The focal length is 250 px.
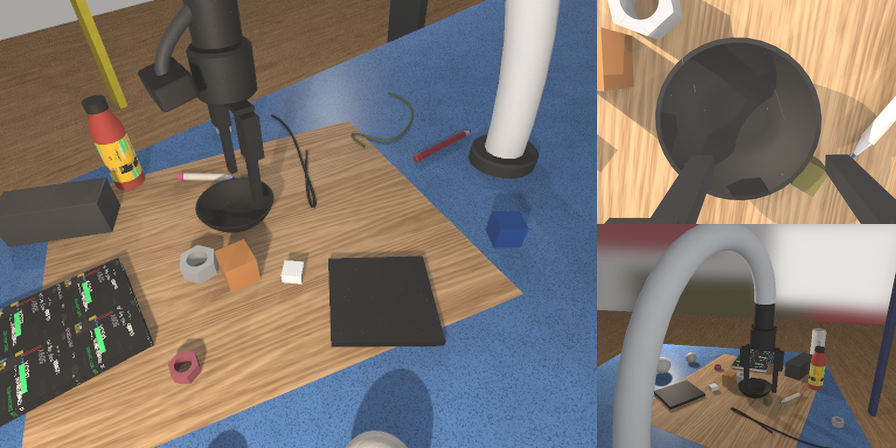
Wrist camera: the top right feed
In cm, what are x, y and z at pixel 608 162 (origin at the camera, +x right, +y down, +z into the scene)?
(-10.6, 3.8, 19.2)

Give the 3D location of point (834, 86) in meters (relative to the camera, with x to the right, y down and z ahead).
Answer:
(0.062, -0.018, 0.177)

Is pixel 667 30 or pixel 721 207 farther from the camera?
pixel 721 207

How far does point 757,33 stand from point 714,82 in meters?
0.044

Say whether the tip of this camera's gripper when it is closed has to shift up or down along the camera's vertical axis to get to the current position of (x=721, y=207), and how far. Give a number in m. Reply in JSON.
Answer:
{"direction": "down", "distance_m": 0.043}

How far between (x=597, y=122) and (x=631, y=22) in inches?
3.23

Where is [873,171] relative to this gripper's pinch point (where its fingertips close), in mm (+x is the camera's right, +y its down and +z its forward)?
(80, 13, 31)

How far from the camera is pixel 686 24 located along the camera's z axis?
17.3 cm

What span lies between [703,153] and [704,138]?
0.037ft

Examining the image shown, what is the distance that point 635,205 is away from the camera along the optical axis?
19.8cm

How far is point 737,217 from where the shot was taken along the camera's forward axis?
196 mm

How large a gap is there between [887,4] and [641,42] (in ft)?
0.554

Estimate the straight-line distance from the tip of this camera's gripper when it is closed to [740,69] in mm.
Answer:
64

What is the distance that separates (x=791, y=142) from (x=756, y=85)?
0.047 m

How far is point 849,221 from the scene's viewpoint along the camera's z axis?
0.635ft

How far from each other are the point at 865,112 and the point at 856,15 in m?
0.067

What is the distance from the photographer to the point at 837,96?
0.178 m

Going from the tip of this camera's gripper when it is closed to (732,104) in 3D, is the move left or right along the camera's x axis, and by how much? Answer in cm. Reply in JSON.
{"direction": "left", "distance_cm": 2.4}

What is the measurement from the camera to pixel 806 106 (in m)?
0.160

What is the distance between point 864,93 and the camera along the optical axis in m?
0.177

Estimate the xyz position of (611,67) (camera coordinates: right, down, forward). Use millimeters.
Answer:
(-82, -27, 152)

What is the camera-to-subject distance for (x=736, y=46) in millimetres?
151

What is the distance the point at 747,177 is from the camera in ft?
0.569

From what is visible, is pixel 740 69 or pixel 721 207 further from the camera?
pixel 721 207
